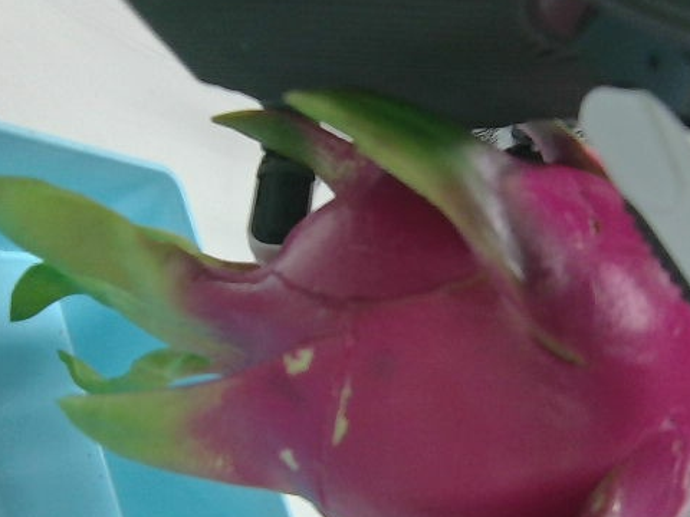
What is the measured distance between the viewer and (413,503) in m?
0.108

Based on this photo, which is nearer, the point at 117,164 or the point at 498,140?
the point at 498,140

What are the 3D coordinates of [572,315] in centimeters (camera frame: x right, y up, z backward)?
(3.5, -0.9, -9.9)

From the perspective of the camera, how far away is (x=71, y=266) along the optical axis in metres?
0.191

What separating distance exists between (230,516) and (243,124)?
27.2 centimetres

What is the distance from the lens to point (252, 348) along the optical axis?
0.136 meters

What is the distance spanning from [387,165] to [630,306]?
4.4 cm

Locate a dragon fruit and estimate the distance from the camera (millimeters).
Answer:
(496,395), 103 millimeters

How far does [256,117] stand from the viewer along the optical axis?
0.503 feet

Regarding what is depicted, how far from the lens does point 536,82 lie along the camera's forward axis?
0.097m

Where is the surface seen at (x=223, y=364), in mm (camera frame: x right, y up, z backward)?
(-27, -24, -152)

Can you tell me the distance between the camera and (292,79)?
10.7cm

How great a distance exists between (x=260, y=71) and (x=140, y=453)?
0.304 feet

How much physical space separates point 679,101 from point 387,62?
0.136 feet

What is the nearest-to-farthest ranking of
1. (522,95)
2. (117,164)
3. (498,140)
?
(522,95) < (498,140) < (117,164)

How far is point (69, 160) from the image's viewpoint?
331 millimetres

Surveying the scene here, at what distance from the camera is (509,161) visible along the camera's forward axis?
0.350 ft

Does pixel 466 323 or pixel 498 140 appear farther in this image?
pixel 498 140
